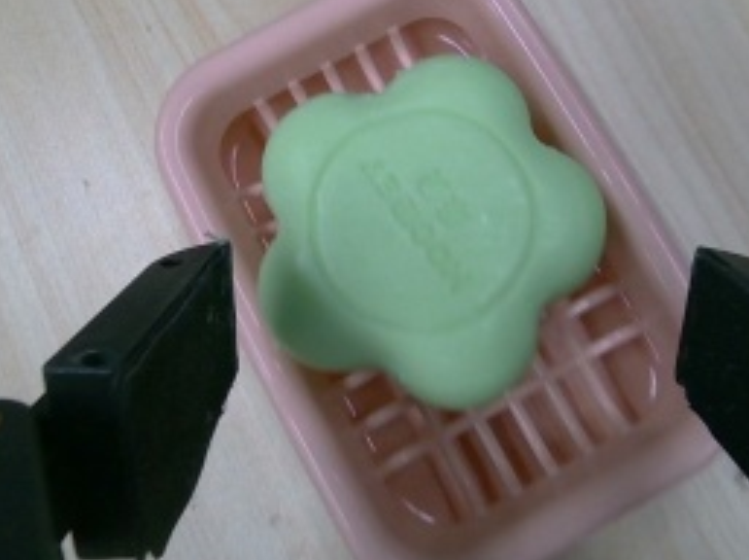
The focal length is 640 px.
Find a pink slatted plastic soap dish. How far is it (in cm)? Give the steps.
Location: (639, 246)
Edges: (306, 10), (585, 532)
Size in the image = √((585 - 306)² + (532 - 10)²) = 592 px
True size ≈ 11.9 cm
Distance from the camera = focal length × true size / size in the image = 640 × 11.9 / 592 = 12.9 cm
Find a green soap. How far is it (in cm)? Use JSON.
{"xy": [429, 226], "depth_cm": 10.7}
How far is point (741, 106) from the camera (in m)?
0.16
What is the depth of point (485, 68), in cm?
11.3
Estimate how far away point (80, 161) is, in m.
0.17
